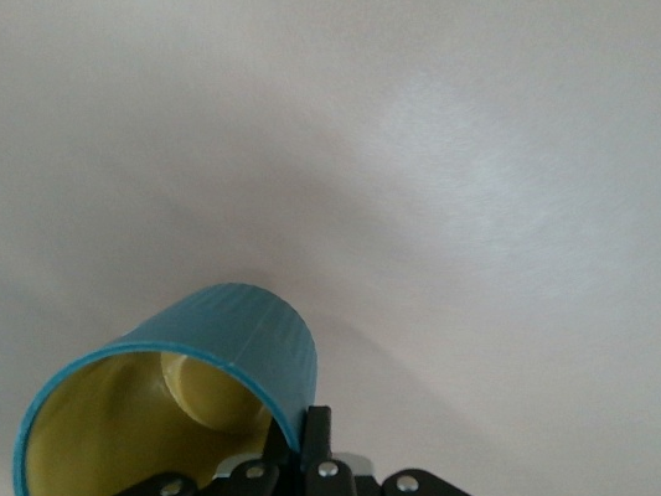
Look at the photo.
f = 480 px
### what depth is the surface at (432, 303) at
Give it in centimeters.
26.6

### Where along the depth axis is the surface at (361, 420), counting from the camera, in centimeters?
28.0

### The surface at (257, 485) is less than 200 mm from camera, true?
Yes

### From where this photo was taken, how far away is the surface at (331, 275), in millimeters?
269

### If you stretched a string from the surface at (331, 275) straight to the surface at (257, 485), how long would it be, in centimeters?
16.5

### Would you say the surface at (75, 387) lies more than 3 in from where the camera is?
Yes

